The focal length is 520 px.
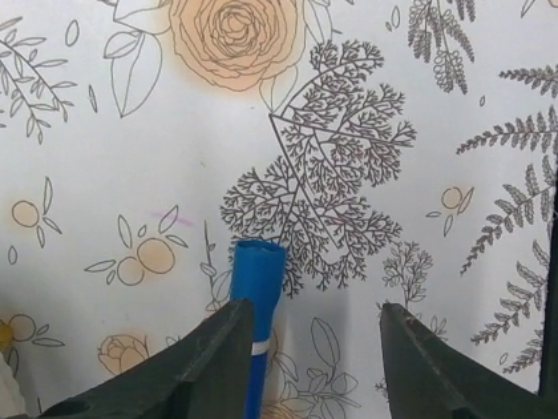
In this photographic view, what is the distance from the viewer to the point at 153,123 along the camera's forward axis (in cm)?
16.7

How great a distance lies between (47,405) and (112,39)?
0.410 ft

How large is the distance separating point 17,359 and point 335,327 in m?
0.109

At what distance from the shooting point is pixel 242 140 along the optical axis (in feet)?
0.556

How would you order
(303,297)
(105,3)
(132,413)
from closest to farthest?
(132,413), (105,3), (303,297)

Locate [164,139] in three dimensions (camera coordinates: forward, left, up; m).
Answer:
(0.168, 0.036, 0.022)

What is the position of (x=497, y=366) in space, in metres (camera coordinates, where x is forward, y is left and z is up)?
(0.191, -0.084, -0.060)

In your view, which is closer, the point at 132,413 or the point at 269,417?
the point at 132,413

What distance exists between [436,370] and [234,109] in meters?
0.107

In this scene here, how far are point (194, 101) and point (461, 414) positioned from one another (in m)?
0.127

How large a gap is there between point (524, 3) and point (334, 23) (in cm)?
6.2

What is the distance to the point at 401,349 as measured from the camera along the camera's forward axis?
4.20 inches

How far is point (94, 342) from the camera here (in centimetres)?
18.0

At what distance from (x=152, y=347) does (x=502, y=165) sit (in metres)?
0.137

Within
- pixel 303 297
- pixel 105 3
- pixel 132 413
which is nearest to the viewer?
pixel 132 413

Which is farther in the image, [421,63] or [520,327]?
[520,327]

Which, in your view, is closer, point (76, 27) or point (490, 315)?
point (76, 27)

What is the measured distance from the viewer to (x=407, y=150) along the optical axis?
0.567 ft

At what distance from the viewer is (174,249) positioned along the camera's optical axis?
17.5cm

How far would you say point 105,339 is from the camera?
0.180m

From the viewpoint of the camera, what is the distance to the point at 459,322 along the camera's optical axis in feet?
0.611

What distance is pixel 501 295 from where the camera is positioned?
18.5 centimetres

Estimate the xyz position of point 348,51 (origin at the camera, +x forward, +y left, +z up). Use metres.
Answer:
(0.166, -0.022, 0.049)
